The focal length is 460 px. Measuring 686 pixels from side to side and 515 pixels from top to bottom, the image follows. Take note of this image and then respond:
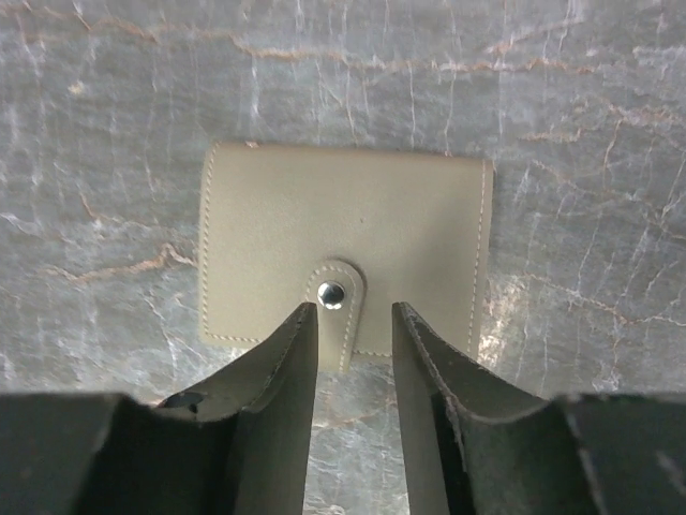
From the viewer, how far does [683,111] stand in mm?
158

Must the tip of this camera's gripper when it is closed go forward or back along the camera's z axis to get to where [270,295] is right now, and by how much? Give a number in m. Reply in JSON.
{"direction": "forward", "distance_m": 0.024}

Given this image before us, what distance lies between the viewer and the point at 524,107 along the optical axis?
6.62 inches

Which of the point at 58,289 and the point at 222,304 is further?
the point at 58,289

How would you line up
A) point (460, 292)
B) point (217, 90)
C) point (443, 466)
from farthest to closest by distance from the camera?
1. point (217, 90)
2. point (460, 292)
3. point (443, 466)

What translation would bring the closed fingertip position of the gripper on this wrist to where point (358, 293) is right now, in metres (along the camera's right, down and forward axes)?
(0.002, -0.005, 0.018)

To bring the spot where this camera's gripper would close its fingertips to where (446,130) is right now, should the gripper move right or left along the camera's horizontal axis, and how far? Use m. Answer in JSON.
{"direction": "right", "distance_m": 0.035}

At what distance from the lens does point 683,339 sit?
163 mm

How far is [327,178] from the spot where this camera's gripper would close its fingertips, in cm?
5.1

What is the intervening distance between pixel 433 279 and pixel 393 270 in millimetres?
14

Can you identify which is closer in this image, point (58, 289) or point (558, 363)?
point (558, 363)

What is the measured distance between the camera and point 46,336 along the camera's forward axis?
0.691ft

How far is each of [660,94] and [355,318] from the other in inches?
5.32

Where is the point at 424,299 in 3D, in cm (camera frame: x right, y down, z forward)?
(3.0, 1.5, 16.6)

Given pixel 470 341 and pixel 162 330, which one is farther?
pixel 162 330

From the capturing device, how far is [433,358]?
0.308 ft

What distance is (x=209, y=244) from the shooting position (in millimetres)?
174

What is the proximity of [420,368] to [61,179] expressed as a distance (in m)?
0.188

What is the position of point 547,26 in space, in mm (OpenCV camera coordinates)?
(74, -84, 165)

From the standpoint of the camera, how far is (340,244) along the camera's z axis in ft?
0.550

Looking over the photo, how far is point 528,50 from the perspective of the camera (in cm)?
16.7

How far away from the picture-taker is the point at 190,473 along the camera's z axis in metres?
0.048

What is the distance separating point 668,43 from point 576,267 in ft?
0.278

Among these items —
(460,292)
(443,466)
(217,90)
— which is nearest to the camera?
(443,466)

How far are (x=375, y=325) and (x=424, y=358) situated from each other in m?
0.076

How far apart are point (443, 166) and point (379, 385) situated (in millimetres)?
88

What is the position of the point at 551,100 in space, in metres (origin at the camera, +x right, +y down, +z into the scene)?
(0.077, -0.058, 0.166)
